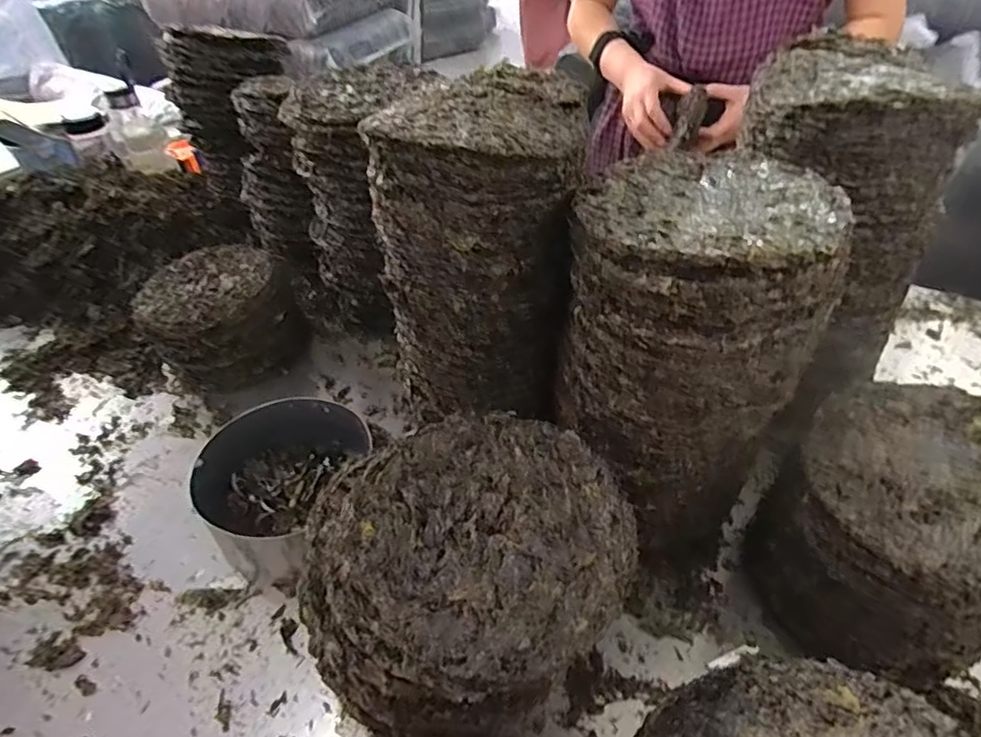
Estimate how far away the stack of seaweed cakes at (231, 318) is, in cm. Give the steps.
Endpoints: (144, 337), (289, 269)
Actual span ~ 23.6 cm
Span in the image = sqrt((289 - 144)**2 + (337 - 269)**2) = 160 px
Focal length ~ 580 px
Distance = focal length * actual span / span in the image = 580 * 23.6 / 160 = 85.5 cm
